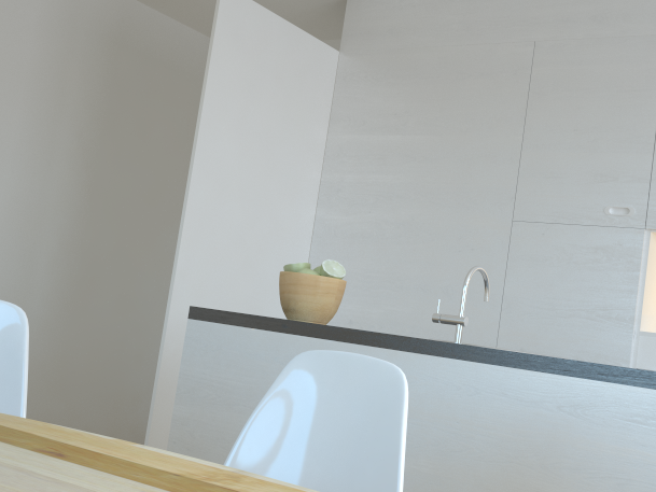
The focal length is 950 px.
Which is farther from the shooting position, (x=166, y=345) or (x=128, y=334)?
(x=128, y=334)

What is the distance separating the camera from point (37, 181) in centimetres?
515

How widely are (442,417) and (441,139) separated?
7.92 ft

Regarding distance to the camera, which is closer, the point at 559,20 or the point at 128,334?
the point at 559,20

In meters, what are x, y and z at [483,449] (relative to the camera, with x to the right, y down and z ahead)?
(0.38, 0.50, 2.34)

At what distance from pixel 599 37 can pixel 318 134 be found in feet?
4.87

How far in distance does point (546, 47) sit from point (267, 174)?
1.44 m

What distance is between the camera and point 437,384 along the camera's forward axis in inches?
95.8

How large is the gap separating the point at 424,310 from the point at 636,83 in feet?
4.59

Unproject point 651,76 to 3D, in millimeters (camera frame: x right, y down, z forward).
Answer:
(1392, -729, 4083)

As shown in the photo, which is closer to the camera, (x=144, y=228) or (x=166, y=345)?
(x=166, y=345)

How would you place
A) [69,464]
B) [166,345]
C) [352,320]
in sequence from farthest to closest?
1. [352,320]
2. [166,345]
3. [69,464]

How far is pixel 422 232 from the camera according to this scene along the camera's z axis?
15.1 ft

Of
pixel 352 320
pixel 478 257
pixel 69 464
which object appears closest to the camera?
pixel 69 464

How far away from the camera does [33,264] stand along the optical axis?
5.18 meters

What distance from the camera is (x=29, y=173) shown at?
5110mm

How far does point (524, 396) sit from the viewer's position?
2301 mm

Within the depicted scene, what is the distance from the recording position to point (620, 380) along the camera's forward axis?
7.14 ft

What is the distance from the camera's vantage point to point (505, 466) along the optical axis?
2299 millimetres

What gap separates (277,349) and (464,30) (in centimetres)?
247

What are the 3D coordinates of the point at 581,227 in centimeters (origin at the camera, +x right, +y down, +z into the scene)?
(111, -8, 416)

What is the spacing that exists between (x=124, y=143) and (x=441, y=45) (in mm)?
2044

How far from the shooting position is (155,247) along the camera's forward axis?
592 centimetres
